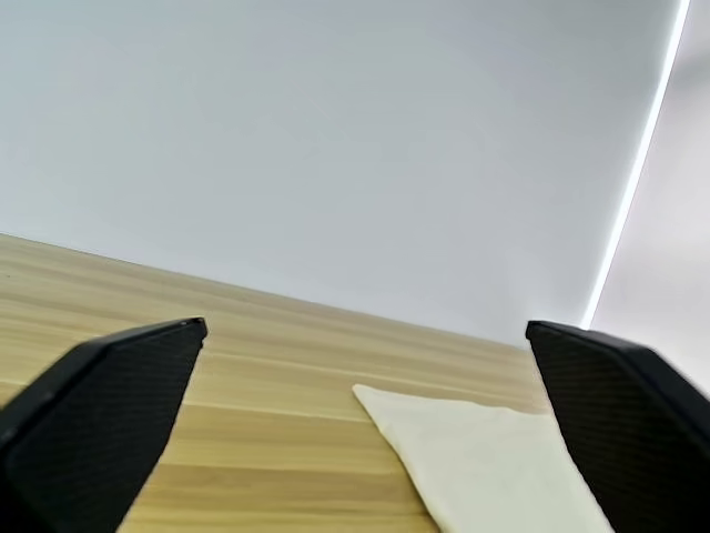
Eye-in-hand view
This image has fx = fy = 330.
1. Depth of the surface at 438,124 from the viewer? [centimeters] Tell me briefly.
Approximately 63.7 cm.
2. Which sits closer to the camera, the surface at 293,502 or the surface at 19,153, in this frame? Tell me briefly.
the surface at 293,502
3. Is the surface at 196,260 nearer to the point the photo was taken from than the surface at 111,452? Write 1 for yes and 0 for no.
0
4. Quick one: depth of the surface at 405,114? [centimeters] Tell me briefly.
Around 61.3 cm.
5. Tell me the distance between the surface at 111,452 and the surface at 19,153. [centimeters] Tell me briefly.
approx 67.2 cm
